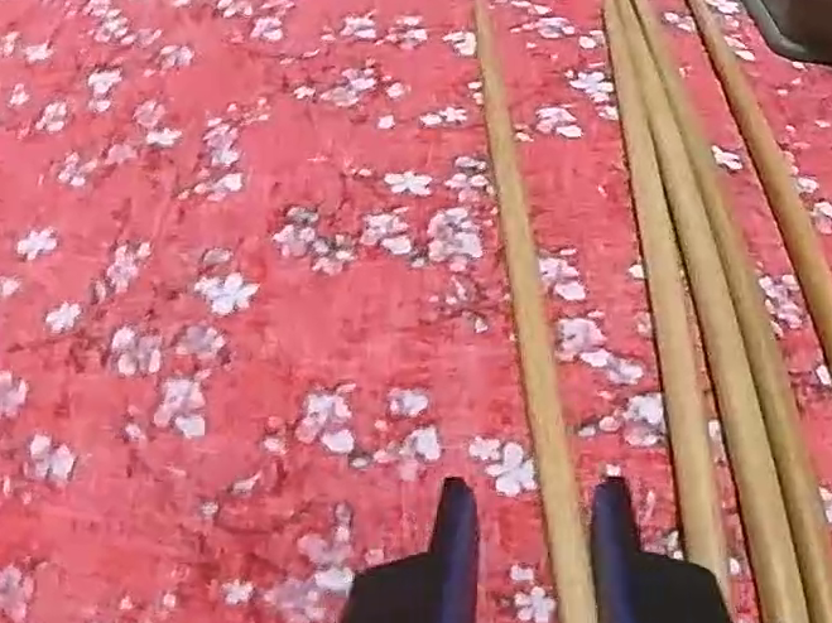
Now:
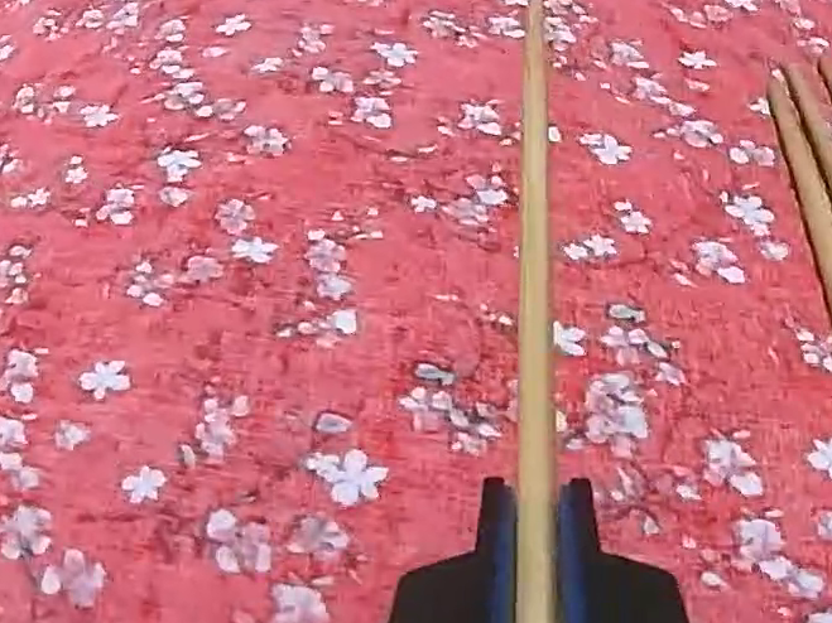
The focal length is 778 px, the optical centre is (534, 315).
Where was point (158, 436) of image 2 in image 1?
[77, 279]
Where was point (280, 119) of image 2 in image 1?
[190, 39]
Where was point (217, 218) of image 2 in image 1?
[134, 117]
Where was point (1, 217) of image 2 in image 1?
out of view
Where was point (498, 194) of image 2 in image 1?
[367, 81]
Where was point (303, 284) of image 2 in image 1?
[201, 158]
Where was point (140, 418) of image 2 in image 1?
[64, 267]
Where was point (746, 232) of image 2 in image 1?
[587, 99]
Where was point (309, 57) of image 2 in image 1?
out of view
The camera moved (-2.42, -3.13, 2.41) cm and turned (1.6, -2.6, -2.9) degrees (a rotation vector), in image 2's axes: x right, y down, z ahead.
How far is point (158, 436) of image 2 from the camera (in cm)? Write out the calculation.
Same point in image 1: (77, 279)
Lens distortion: too large to triangulate
Estimated depth ≈ 13.1 cm
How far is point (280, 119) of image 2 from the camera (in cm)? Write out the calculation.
Same point in image 1: (190, 39)
Lens distortion: too large to triangulate
Estimated depth ≈ 19.0 cm
